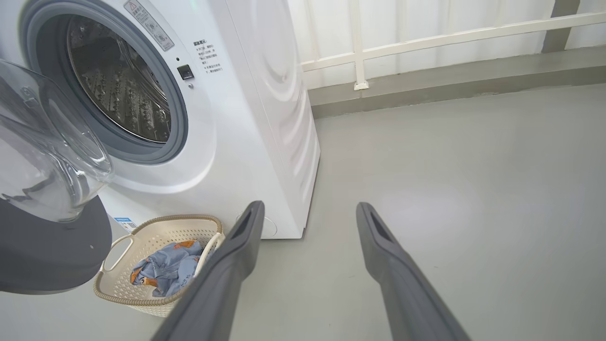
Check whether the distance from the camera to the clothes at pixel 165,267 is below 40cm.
no
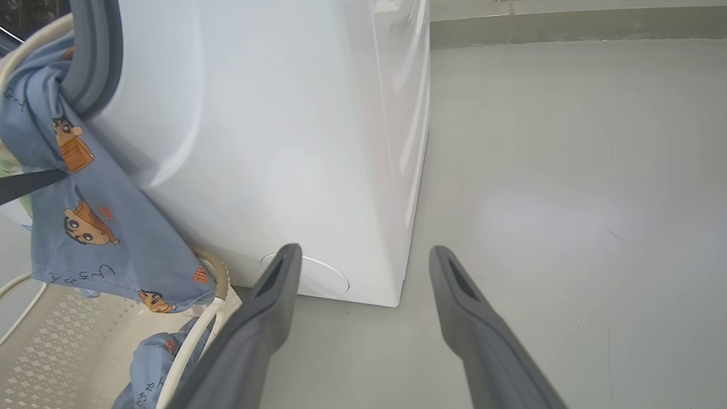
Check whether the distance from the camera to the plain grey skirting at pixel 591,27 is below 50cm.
no
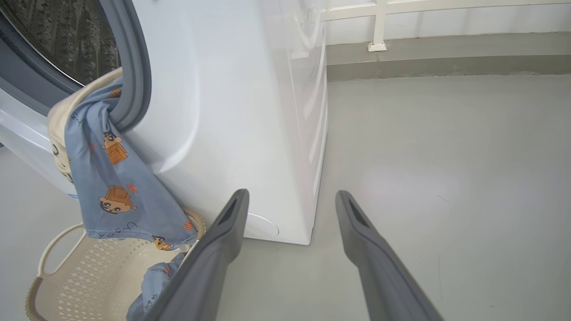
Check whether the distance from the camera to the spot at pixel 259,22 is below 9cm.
no
